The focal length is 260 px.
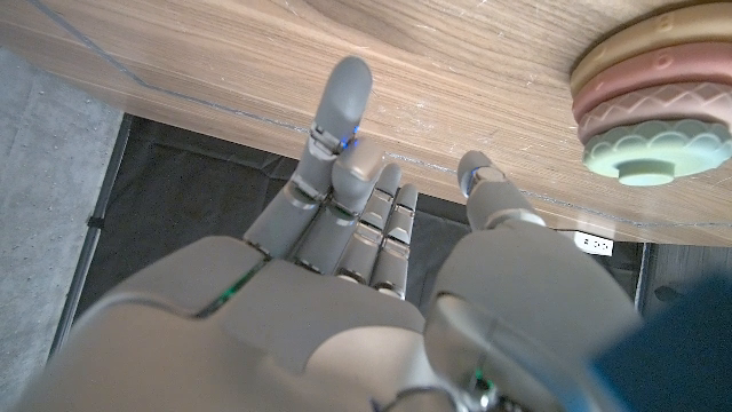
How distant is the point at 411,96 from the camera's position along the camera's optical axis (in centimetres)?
28.7

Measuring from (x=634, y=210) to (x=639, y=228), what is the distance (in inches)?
7.08

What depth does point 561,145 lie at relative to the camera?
1.034ft

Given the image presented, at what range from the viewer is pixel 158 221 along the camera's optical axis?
673 millimetres

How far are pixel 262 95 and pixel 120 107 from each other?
480 millimetres

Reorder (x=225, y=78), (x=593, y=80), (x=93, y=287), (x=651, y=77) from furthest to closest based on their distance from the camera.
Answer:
1. (x=93, y=287)
2. (x=225, y=78)
3. (x=593, y=80)
4. (x=651, y=77)

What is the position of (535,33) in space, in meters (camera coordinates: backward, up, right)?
(-0.177, 0.116, 0.115)

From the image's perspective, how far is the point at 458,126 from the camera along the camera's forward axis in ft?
1.071

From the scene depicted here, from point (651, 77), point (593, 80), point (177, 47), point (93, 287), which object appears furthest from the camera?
point (93, 287)

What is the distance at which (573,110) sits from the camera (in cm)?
18.9

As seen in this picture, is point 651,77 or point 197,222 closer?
point 651,77

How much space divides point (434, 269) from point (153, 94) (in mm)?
743

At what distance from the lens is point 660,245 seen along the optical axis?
767 mm

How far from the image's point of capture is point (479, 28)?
0.599ft

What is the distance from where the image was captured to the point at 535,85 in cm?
22.4

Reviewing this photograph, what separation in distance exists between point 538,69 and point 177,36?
35.7 cm

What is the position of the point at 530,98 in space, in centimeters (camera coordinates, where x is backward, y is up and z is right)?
(-24.4, 10.3, 15.3)

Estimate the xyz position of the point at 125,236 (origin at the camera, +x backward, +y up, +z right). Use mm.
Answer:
(-666, -51, -638)

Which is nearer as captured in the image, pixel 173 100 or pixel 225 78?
pixel 225 78

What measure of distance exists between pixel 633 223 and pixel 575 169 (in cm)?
36.1

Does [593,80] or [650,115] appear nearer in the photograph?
[650,115]

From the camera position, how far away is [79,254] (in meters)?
0.646

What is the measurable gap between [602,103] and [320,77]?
0.830 feet
